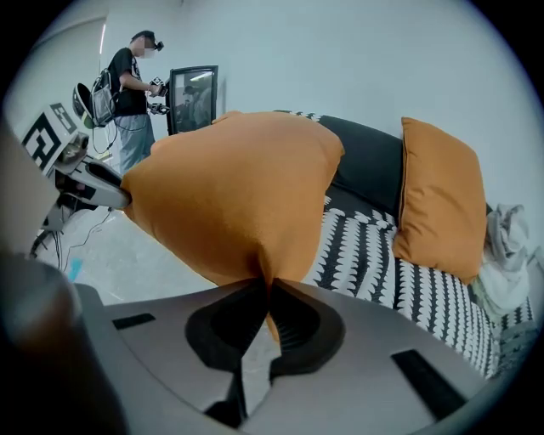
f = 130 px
farther from camera (the surface at (336, 103) vs the surface at (376, 282))	The surface at (336, 103)
estimated depth of the dark backrest seen at (370, 161)	43.9 cm
measured depth of the surface at (212, 106)	80.5 cm
